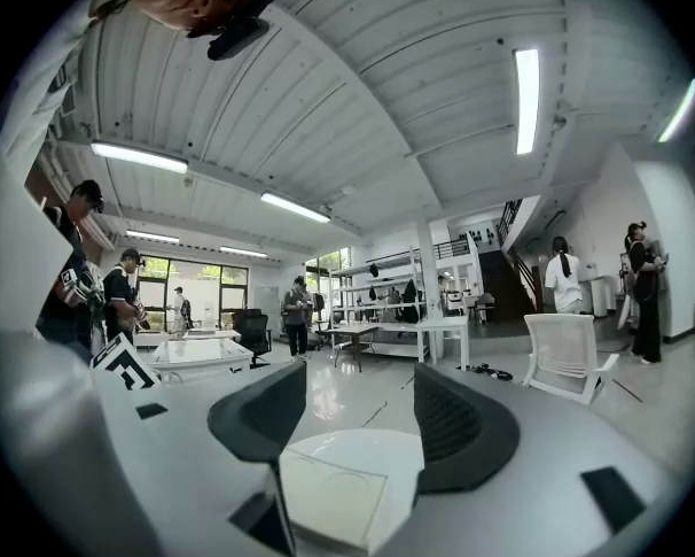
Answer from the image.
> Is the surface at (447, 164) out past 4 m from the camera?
no
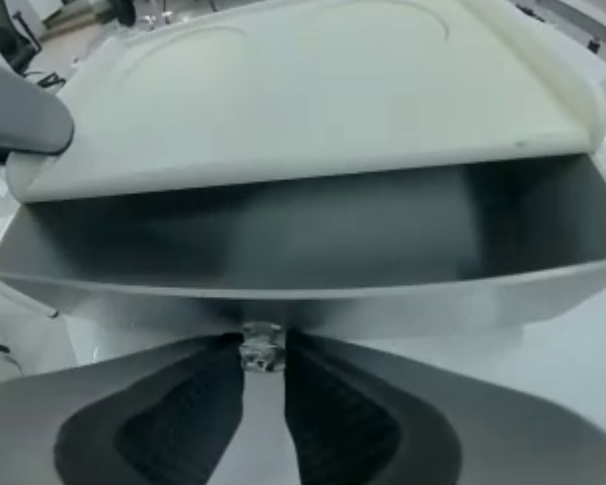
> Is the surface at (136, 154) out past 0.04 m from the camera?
yes
